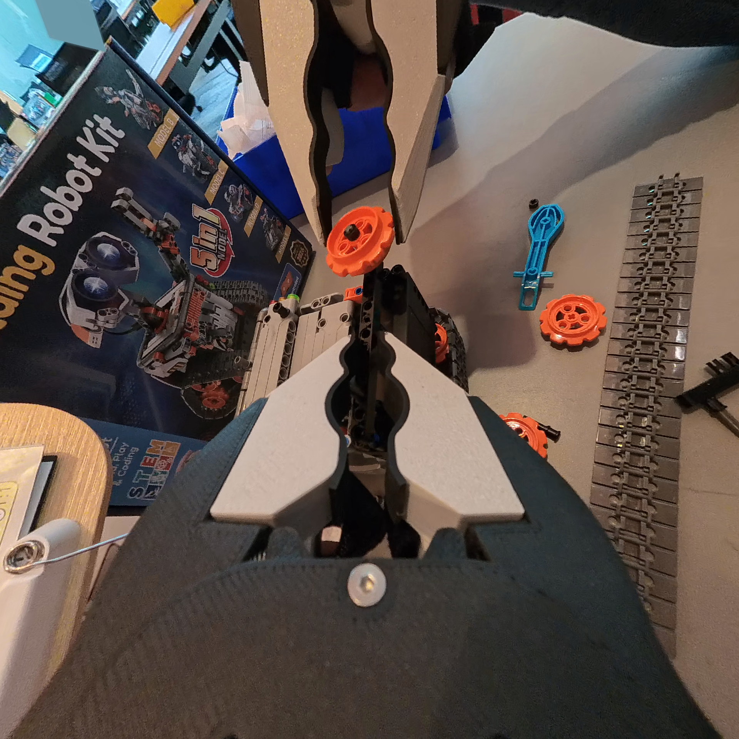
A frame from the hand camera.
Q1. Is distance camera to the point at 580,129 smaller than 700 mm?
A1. Yes.

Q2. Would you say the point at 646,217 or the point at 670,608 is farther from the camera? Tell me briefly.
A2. I think the point at 646,217.

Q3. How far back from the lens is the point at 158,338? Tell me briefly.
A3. It's about 254 mm away.

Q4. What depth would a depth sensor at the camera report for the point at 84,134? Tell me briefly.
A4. Estimated at 212 mm.

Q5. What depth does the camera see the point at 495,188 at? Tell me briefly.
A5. That's 306 mm.

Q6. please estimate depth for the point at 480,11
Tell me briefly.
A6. Roughly 345 mm.

